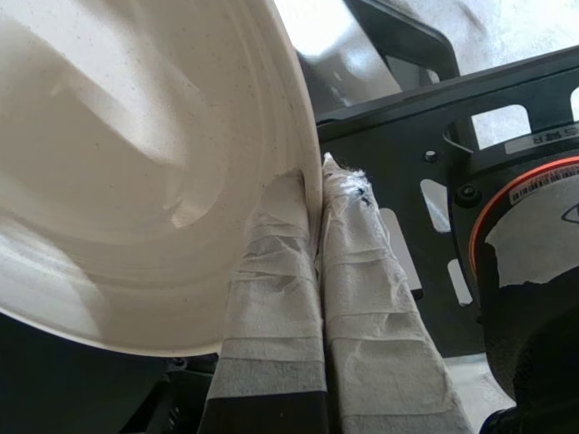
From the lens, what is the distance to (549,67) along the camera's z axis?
22.4 cm

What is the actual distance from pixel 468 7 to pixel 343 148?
0.470m

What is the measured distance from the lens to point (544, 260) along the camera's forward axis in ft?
0.658

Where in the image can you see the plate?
(9, 120)

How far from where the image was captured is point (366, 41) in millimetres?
462

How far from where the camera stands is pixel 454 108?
0.779 feet

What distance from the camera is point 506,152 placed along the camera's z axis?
0.239 meters

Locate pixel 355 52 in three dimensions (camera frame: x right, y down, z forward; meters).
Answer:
(0.058, -0.145, 0.471)

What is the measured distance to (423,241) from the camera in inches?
11.03

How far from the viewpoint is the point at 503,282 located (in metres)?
0.211

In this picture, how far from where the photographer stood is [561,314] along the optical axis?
18.7cm

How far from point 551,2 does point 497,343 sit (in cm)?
54.0

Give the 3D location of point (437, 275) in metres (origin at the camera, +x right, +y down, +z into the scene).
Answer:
(0.079, 0.031, 0.290)
